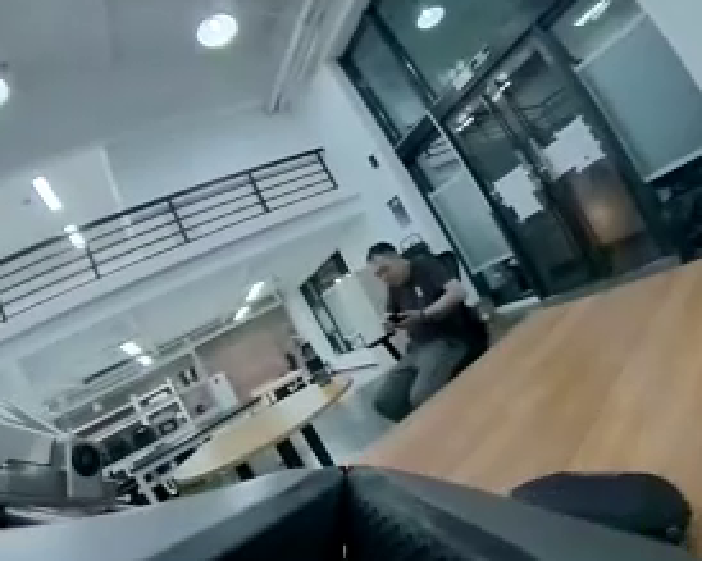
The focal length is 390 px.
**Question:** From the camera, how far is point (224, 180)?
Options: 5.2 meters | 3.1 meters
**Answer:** 5.2 meters

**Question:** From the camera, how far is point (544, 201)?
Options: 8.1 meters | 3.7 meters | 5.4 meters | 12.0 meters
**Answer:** 3.7 meters

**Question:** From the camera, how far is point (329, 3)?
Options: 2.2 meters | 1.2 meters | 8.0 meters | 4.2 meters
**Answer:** 4.2 meters

